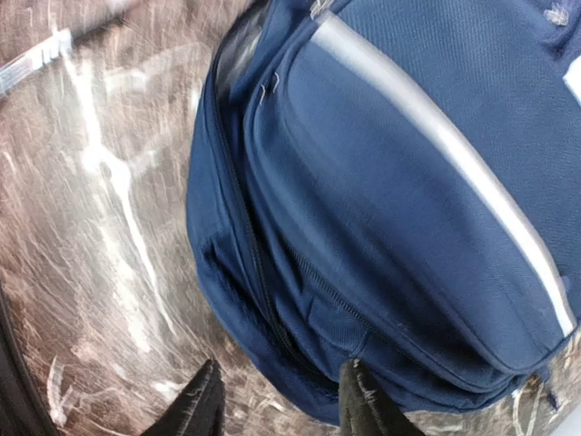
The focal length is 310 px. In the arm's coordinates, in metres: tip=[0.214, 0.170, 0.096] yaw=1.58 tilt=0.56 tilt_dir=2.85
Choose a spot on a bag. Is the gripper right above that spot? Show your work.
Bag: pixel (384, 188)
Where the gripper would land: (258, 318)
Error right in the image ≈ 0.048 m
Error up in the image ≈ 0.067 m
Image right, in the arm's axes = (cos(yaw), sin(yaw)) = (cos(1.58), sin(1.58)) = (-0.009, 1.000)
Image up, in the arm's axes = (-sin(yaw), cos(yaw)) = (-1.000, -0.009)
Move = error right × image right + error up × image up = 0.048 × (-0.009, 1.000) + 0.067 × (-1.000, -0.009) = (-0.067, 0.047) m
New position = tip + move = (0.214, 0.170) + (-0.067, 0.047) = (0.147, 0.217) m
Distance to move = √((-0.067)² + 0.047²) = 0.082 m
Lined up (within 0.02 m)? 0.082 ≥ 0.02, so no
